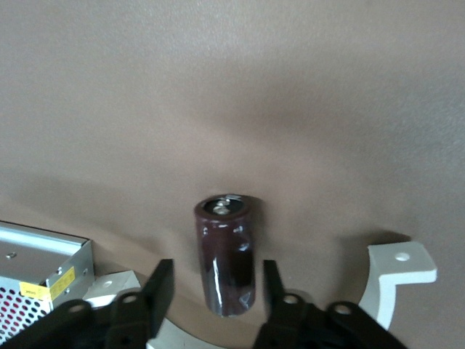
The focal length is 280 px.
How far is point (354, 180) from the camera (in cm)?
14.4
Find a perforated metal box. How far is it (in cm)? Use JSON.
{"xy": [36, 265], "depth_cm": 16.7}
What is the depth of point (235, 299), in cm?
14.6
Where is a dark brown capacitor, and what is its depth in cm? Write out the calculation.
Location: (226, 251)
Endpoints: (221, 195), (231, 315)
Size in pixels = sqrt((231 - 221)^2 + (315 - 195)^2) = 120 px
Real size ≈ 6.4 cm
Depth = focal length * real size / size in pixels = 280 * 6.4 / 120 = 14.9 cm
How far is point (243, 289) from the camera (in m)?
0.146
